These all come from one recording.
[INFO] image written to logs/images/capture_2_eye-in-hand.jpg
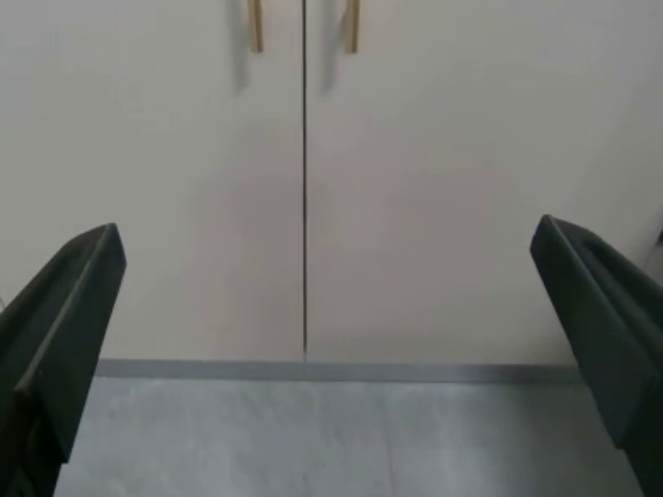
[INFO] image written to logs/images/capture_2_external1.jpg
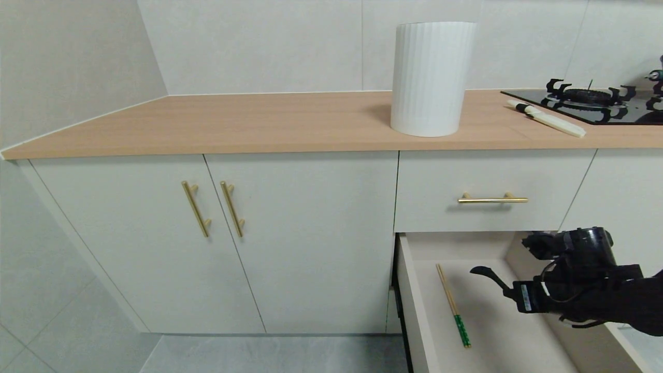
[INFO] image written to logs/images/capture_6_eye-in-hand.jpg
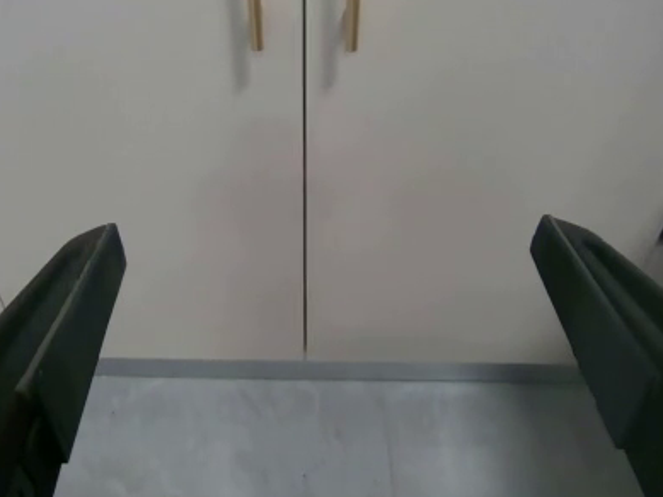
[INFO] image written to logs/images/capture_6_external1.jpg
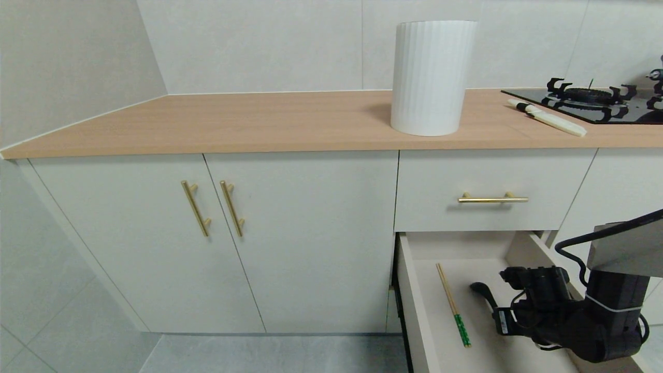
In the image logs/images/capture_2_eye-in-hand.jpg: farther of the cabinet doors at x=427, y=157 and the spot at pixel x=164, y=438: The spot at pixel x=164, y=438
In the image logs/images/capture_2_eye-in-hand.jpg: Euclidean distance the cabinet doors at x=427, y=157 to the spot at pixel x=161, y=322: 424 mm
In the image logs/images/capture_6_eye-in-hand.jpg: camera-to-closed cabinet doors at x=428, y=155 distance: 598 mm
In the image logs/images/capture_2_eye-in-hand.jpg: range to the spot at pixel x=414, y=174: 614 mm
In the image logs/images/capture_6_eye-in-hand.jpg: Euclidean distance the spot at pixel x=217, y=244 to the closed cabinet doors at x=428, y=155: 269 mm
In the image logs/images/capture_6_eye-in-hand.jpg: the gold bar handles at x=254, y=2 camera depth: 471 mm
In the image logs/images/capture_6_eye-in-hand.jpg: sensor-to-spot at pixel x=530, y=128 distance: 581 mm
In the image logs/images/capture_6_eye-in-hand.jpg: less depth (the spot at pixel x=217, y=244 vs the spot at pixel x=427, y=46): The spot at pixel x=427, y=46
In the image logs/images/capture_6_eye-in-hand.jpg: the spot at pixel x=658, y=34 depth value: 525 mm
